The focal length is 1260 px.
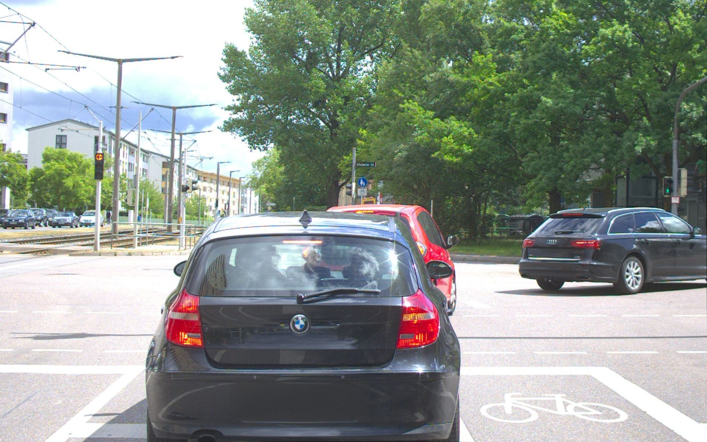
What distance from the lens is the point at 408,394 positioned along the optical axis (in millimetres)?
6213

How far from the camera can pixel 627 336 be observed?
46.6ft

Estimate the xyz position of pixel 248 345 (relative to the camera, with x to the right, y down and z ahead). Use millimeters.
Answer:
(-508, 632, 6238)

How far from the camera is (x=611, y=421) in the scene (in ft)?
28.8

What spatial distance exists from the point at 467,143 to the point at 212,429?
43060 millimetres

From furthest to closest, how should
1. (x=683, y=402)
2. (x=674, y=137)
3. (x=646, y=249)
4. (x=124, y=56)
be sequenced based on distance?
(x=124, y=56)
(x=674, y=137)
(x=646, y=249)
(x=683, y=402)

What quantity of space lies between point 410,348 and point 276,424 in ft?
2.50

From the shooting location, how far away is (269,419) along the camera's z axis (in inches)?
244

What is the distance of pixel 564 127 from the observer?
154 feet

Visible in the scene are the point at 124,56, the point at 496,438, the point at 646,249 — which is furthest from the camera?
the point at 124,56

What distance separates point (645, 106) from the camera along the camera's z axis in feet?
162

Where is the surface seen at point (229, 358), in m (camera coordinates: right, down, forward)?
(-0.60, 0.70, 6.23)

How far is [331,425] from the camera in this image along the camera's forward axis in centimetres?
615

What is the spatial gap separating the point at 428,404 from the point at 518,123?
43.2 metres

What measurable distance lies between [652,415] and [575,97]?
108ft

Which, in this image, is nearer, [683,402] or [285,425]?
[285,425]

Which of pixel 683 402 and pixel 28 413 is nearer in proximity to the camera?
pixel 28 413

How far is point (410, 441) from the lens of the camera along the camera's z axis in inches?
246

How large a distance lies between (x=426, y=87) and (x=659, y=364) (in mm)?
46865

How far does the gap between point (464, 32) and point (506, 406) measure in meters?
46.7

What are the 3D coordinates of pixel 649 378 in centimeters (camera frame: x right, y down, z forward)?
(256, 138, 1082)

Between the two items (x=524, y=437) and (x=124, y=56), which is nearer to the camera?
(x=524, y=437)

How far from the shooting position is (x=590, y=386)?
10304mm
